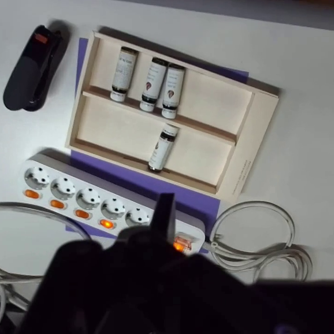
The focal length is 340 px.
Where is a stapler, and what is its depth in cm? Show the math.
Position in the image: (26, 74)
Edge pixels: (18, 110), (51, 29)
Apparent span = sqrt((51 - 18)^2 + (110 - 29)^2) = 87 px
Actual span ≈ 12.7 cm
Distance from the camera = focal length * actual span / apparent span = 340 * 12.7 / 87 = 49.6 cm
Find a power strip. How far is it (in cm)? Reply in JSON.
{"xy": [112, 207], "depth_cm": 58.4}
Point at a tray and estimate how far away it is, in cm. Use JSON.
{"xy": [254, 129], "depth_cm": 52.0}
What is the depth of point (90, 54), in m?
0.504
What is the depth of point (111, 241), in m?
0.629
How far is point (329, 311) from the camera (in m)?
0.086
